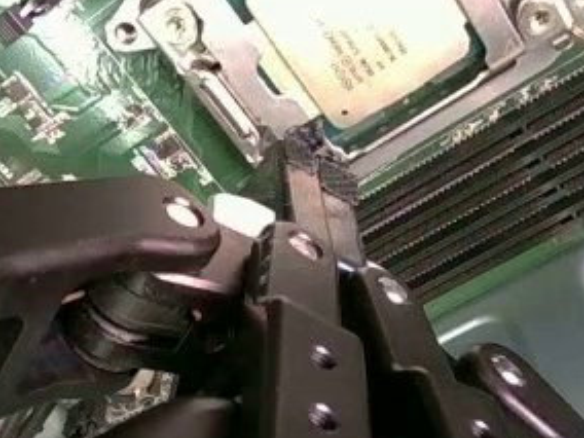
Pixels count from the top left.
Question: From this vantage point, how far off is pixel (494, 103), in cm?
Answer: 20.8 centimetres

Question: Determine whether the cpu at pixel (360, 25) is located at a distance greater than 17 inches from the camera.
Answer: no

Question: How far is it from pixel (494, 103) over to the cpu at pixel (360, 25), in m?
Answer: 0.043 metres

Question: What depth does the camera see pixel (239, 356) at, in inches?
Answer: 3.9 inches

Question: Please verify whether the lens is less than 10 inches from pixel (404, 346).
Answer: yes

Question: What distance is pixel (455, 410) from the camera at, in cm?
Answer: 9.7 centimetres

